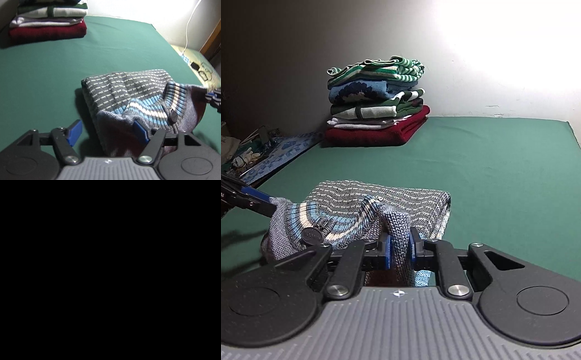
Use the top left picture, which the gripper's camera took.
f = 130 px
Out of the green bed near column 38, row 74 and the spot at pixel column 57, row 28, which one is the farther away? The spot at pixel column 57, row 28.
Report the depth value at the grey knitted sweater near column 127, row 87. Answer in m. Roughly 0.240 m.
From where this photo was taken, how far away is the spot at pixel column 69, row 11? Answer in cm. Roughly 31.1 cm.
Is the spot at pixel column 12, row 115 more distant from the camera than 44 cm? No.
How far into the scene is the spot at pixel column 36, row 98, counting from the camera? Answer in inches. Roughly 8.6 in.
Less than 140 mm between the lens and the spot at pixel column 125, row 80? No.
